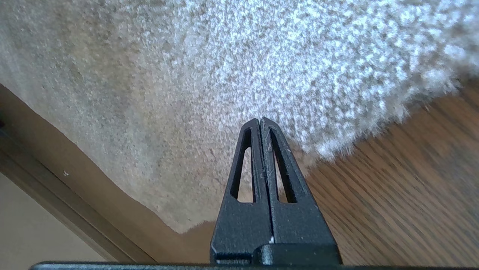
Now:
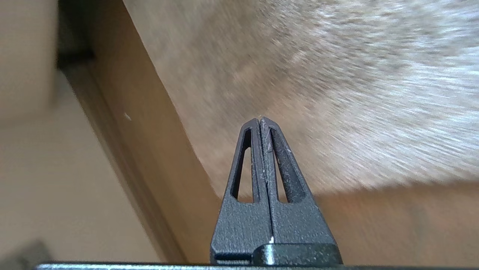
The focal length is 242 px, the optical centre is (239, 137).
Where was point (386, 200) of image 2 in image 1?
[379, 155]
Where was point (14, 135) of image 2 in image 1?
out of view
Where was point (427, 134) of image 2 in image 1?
out of view
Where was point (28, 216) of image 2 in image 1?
out of view
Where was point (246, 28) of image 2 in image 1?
out of view
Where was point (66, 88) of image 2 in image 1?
out of view
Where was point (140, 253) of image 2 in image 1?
out of view
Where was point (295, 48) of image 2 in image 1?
out of view
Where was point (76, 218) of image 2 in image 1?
out of view
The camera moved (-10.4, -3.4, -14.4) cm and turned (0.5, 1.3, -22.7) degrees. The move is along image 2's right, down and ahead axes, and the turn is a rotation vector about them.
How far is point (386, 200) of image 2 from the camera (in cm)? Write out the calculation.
Same point in image 1: (379, 155)
Lens distortion: small
With the camera's turn undone = (379, 155) rotated by (-0.5, -1.3, 22.7) degrees = (354, 208)
Disparity in x = 354 − 386 = -32 px
Pixels from centre = 354 − 239 = 115 px
Depth = (focal length × move right − pixels from centre × move ahead) ÷ disparity = (242 × (-10.4) − 115 × (-14.4)) ÷ (-32) = (-2516.8 − (-1656)) ÷ (-32) = -860.8 ÷ (-32) = 26.9 cm
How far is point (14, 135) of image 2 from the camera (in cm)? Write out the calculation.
Same point in image 1: out of view, so can't triangulate
Estimated depth ≈ 64.9 cm
